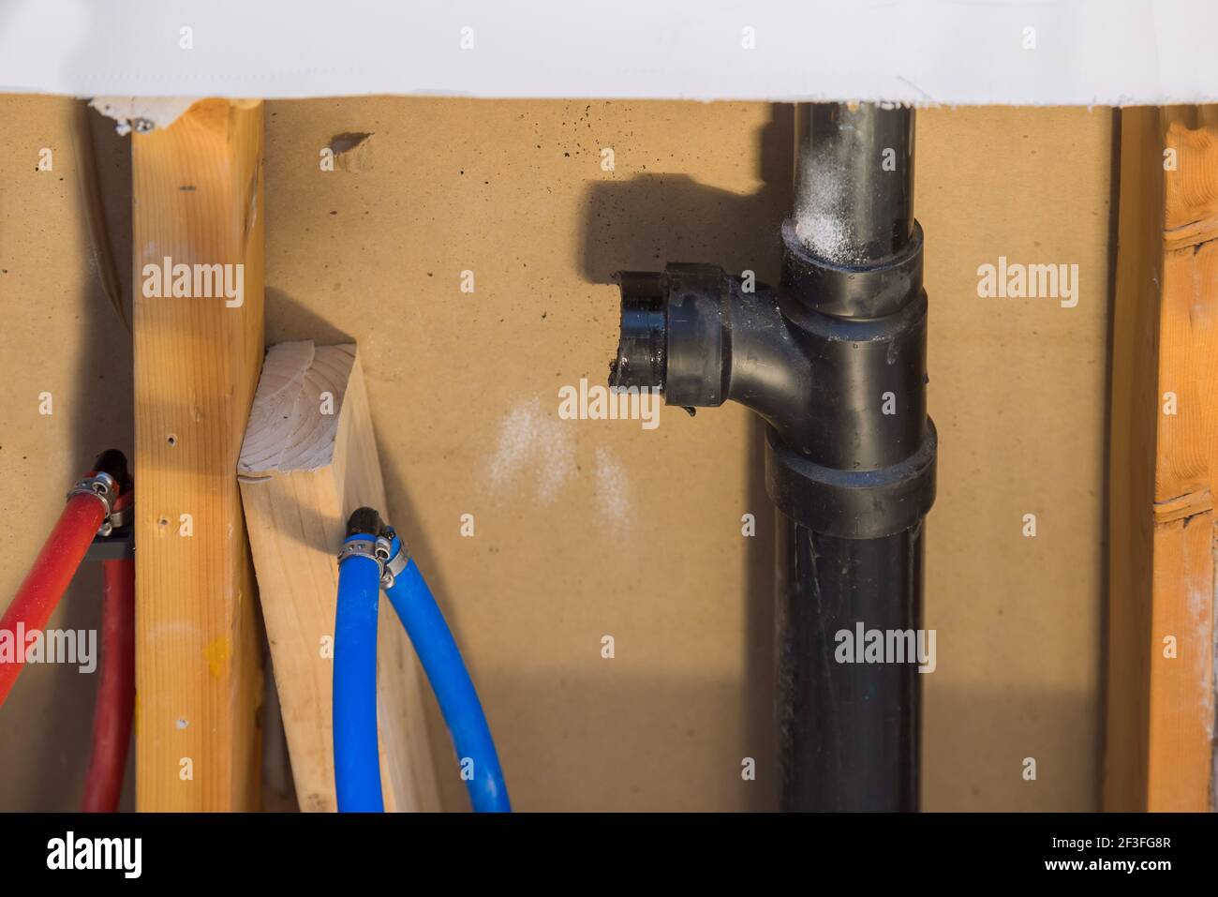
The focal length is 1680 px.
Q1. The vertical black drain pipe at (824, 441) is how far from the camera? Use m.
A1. 0.701 m

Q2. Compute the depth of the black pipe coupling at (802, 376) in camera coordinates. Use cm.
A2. 69.1 cm

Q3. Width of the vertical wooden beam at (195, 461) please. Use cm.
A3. 4.1 cm

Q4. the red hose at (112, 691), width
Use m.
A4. 0.016 m

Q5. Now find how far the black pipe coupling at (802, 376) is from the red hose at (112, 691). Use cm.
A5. 33.5 cm

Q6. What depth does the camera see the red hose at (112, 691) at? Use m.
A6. 0.748 m

